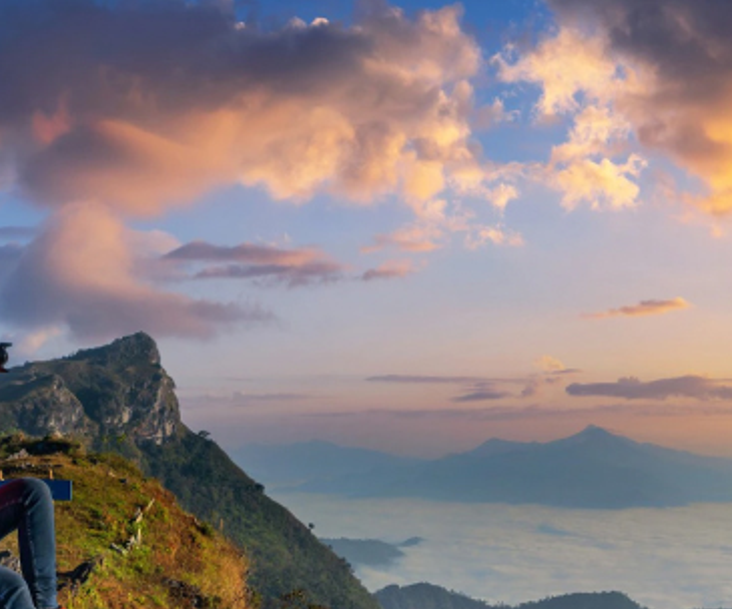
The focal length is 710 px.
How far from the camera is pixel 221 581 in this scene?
12.9m

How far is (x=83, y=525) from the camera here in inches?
464

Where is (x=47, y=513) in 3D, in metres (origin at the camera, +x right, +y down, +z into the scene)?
(-1.80, 1.20, 3.70)

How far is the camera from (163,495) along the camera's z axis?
18197 mm

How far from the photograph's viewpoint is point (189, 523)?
16027 mm

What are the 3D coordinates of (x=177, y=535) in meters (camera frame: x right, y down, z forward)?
(-4.04, 5.01, 14.22)

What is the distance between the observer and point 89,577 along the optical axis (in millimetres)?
7517

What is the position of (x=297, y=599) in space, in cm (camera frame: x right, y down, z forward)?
(-171, 729, 1643)

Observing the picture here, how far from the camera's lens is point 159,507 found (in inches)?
614

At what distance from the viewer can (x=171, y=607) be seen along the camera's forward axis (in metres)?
9.17

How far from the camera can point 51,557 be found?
363 cm

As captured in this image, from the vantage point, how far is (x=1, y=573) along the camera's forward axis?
124 inches
